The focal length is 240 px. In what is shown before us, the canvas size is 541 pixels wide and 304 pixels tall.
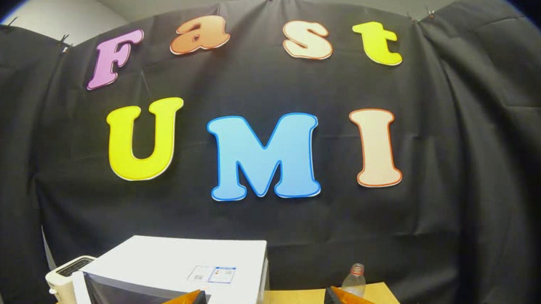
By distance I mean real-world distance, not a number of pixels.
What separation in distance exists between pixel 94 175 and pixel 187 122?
0.421 meters

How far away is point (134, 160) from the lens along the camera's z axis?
0.668 metres

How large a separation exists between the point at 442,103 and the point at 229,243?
89.3cm

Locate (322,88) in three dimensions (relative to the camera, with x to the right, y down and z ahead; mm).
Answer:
(171, -247, 726)

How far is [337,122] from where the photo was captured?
71.3 cm

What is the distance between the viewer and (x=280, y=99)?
0.718 metres

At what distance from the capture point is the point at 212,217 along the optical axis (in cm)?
67.2

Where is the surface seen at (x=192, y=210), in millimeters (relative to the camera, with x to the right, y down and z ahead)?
(-250, 204, 671)

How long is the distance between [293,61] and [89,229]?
103.3cm

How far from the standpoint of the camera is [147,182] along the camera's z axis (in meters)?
0.670

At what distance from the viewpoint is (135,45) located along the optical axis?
0.715 metres

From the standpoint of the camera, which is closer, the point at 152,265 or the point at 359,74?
the point at 152,265

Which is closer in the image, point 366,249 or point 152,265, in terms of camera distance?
point 152,265

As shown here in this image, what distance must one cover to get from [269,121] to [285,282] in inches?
23.89

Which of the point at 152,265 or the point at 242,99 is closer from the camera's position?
the point at 152,265

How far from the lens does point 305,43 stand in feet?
2.441

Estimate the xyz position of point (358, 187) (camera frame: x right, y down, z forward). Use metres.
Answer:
(0.282, 0.118, 0.686)

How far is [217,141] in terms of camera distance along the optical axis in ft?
2.290

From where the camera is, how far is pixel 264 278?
411 millimetres

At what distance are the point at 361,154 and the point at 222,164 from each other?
0.442 m

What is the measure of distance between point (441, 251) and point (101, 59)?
62.36 inches
